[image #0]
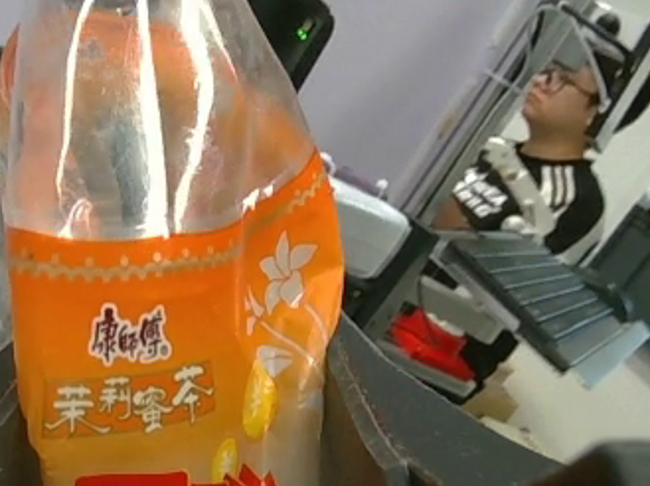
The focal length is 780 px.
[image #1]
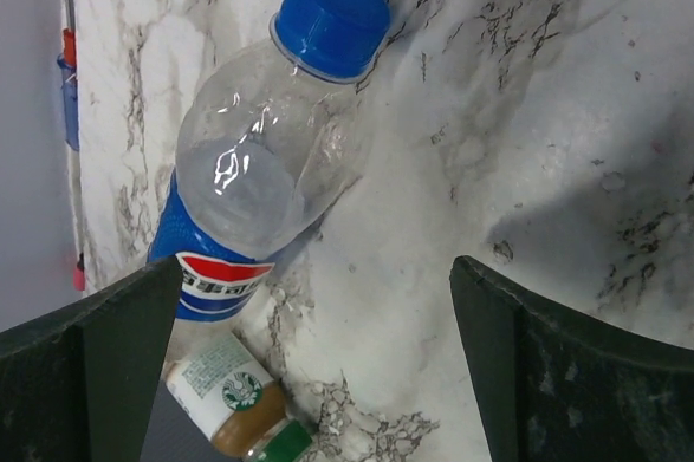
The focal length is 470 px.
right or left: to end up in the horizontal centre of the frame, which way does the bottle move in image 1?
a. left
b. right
b
